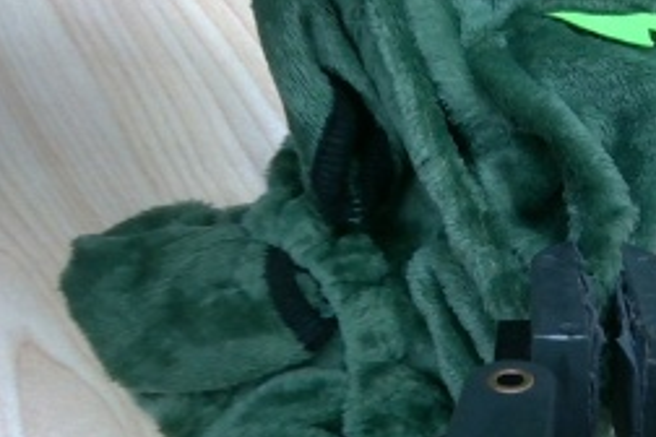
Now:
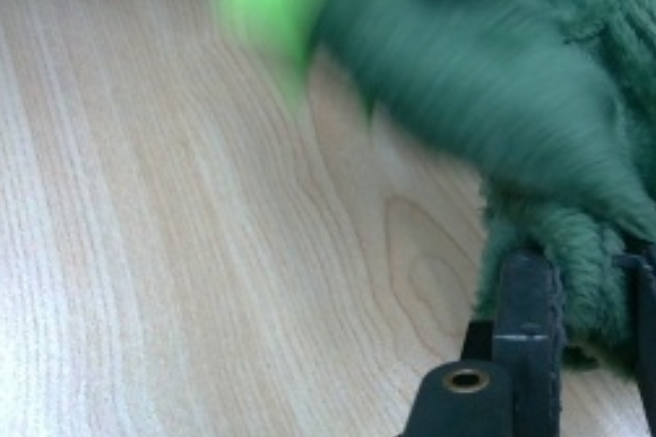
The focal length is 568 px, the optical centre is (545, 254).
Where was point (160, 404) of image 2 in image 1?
out of view
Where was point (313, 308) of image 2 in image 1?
out of view
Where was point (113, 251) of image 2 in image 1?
out of view
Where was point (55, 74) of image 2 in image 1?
out of view
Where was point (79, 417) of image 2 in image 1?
out of view
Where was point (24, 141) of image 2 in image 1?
out of view
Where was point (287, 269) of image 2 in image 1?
out of view
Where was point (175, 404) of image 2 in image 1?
out of view
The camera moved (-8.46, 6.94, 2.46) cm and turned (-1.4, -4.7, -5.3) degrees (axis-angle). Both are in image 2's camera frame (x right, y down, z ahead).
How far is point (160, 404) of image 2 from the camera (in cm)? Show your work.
Match in image 1: out of view, so can't triangulate
Estimated depth ≈ 12.9 cm
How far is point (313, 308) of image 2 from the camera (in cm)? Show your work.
Match in image 1: out of view, so can't triangulate
Estimated depth ≈ 14.2 cm
